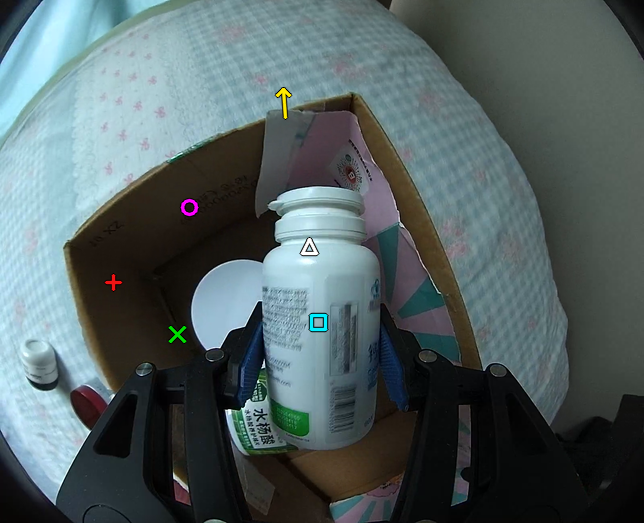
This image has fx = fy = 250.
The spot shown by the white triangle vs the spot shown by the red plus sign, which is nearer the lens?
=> the spot shown by the white triangle
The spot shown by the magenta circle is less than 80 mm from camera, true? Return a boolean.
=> false
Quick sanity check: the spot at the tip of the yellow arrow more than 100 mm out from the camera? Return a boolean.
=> true
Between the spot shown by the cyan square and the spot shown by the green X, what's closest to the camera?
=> the spot shown by the cyan square
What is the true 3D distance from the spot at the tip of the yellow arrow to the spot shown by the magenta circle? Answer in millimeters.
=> about 164 mm
